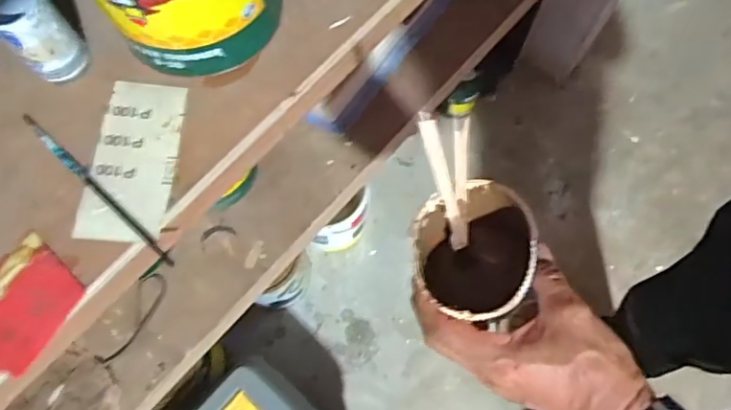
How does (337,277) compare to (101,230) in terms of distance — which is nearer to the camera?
(101,230)

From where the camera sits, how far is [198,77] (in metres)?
0.515

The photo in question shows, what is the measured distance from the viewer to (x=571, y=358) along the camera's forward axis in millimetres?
342

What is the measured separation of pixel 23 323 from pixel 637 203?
1.247m

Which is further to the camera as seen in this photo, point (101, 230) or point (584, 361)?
point (101, 230)

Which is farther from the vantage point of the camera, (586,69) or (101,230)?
(586,69)

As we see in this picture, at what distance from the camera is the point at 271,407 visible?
0.865 metres

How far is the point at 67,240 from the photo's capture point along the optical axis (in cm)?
46.9

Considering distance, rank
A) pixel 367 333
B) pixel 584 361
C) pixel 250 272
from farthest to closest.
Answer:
1. pixel 367 333
2. pixel 250 272
3. pixel 584 361

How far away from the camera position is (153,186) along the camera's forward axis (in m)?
0.481

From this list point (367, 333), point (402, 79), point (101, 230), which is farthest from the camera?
point (367, 333)

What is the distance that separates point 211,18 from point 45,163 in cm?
20.0

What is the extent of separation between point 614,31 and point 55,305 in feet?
4.569

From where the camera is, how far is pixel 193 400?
1.014 meters

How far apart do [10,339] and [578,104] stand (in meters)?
1.261

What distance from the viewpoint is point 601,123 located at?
133.0 cm

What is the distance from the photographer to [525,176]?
129.2 centimetres

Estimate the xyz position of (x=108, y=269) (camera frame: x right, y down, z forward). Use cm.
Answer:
(-21.8, 5.5, 46.3)

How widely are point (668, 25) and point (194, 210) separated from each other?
138.1cm

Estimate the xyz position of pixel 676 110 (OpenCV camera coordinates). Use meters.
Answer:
(0.770, -0.234, 1.347)

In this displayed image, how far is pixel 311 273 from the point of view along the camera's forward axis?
3.992ft

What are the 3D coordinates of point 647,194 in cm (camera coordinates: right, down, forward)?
(66.8, -2.4, 129.2)

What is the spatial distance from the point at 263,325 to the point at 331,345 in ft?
0.498
